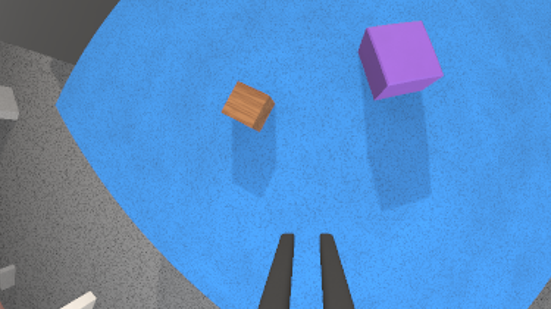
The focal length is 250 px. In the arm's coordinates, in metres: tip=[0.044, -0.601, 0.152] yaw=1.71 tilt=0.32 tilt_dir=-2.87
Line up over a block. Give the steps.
Block: pixel (249, 106)
Spot straight below the gripper: (312, 200)
Offset right in the picture: about -0.049 m
Offset up in the picture: about 0.077 m
Picture right, in the arm's axes = (cos(yaw), sin(yaw)) = (cos(1.71), sin(1.71)) = (-0.139, 0.990)
Picture up, in the arm's axes = (-sin(yaw), cos(yaw)) = (-0.990, -0.139)
Move = offset right * picture right + offset up * picture up = -0.049 * (-0.139, 0.990) + 0.077 * (-0.990, -0.139) = (-0.069, -0.059) m
Target = tip + move = (0.044, -0.601) + (-0.069, -0.059) = (-0.025, -0.660) m
Length of the move = sqrt((-0.069)^2 + (-0.059)^2) = 0.091 m
Already lined up (within 0.02 m)? 0.091 >= 0.02, so no
